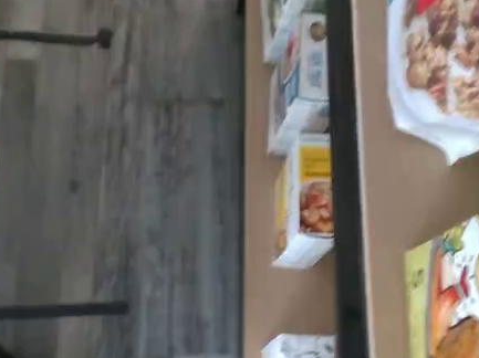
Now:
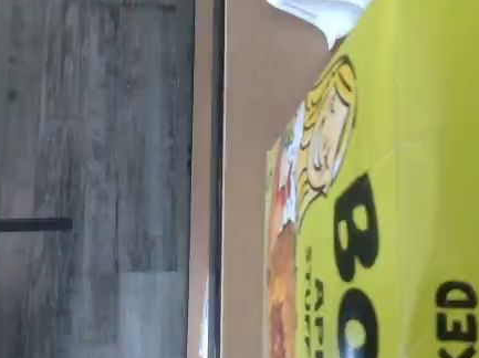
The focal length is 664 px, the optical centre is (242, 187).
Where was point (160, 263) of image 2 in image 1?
[213, 346]
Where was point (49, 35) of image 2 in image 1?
[108, 130]
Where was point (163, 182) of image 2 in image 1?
[214, 267]
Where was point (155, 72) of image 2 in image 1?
[206, 162]
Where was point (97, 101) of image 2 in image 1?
[153, 190]
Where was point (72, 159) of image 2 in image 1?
[129, 245]
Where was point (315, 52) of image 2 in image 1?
[435, 166]
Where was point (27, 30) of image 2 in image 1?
[87, 125]
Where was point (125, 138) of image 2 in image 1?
[179, 225]
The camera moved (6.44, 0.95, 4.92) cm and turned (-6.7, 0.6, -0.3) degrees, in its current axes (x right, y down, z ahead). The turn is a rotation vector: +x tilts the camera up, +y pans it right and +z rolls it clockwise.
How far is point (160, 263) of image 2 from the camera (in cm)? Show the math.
In image 1: (213, 346)
Lens distortion: small
With the camera's turn undone = (213, 346) rotated by (6.7, -0.6, 0.3) degrees = (206, 266)
Parallax in x = 206 - 160 = 46 px
Pixels from centre = 206 - 242 = -36 px
Depth = (focal length × move right - pixels from centre × move ahead) / parallax = (664 × 6.44 - (-36) × 4.92) / 46 = (4276.16 - (-177.12)) / 46 = 4453.28 / 46 = 96.8 cm
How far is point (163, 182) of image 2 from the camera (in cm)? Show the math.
In image 1: (214, 267)
Lens distortion: small
With the camera's turn undone = (214, 267) rotated by (6.7, -0.6, 0.3) degrees = (207, 189)
Parallax in x = 207 - 163 = 44 px
Pixels from centre = 207 - 242 = -35 px
Depth = (focal length × move right - pixels from centre × move ahead) / parallax = (664 × 6.44 - (-35) × 4.92) / 44 = (4276.16 - (-172.2)) / 44 = 4448.36 / 44 = 101.1 cm
